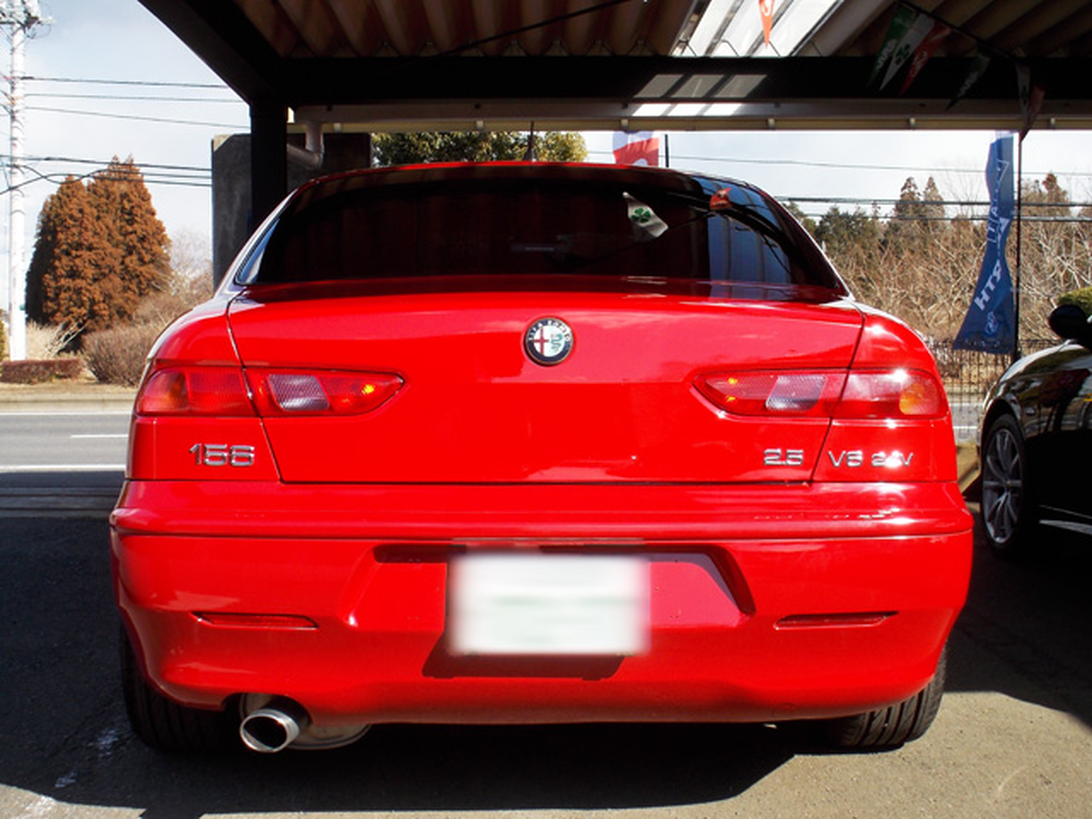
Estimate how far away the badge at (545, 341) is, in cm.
242.0
